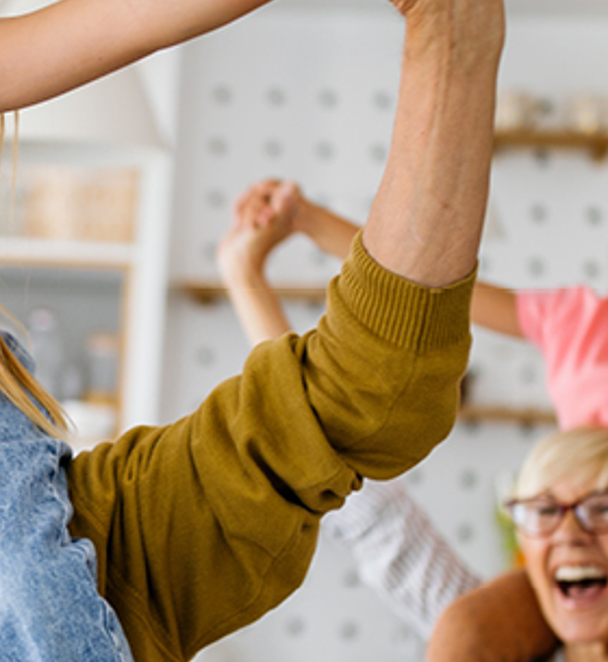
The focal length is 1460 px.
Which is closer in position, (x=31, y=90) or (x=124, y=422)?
(x=31, y=90)

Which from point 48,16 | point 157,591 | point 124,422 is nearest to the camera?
point 48,16

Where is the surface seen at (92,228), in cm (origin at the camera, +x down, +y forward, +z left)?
(-30, 427, 62)

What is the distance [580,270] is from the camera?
425cm

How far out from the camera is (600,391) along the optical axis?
2.03 meters

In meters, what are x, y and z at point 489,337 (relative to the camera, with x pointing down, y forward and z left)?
(0.02, 4.16, -0.51)

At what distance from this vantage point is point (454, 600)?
2.02 metres

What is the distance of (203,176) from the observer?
4308 millimetres

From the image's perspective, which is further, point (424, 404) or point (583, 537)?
point (583, 537)

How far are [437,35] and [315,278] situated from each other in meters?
3.26

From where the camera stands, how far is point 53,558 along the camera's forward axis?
1015 mm

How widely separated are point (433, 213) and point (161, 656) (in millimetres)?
434

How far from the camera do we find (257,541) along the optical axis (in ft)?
3.70

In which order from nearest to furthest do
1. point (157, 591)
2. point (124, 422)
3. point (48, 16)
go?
point (48, 16) → point (157, 591) → point (124, 422)

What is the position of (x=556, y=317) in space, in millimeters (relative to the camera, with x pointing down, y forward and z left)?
(-16, 2131, -357)

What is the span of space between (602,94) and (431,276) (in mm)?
3446

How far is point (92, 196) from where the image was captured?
14.0 ft

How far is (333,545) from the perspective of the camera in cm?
412

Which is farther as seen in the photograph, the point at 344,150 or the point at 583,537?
the point at 344,150

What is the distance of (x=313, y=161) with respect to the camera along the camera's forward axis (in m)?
4.32

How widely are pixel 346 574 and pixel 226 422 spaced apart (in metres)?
3.16

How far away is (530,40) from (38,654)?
357 centimetres

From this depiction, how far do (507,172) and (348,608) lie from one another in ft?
4.35
